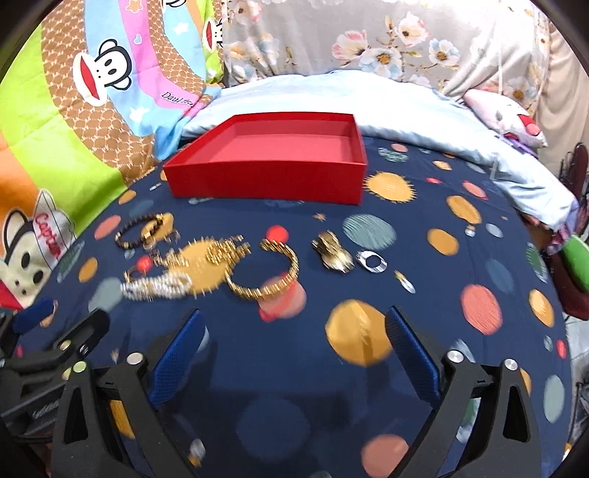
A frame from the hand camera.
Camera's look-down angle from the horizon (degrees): 44°
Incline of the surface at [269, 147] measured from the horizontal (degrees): 0°
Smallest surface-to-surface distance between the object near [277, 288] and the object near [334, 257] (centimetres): 1.6 centimeters
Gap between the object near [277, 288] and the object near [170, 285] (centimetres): 3.3 centimeters
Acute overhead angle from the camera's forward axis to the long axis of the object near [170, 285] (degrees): 83°
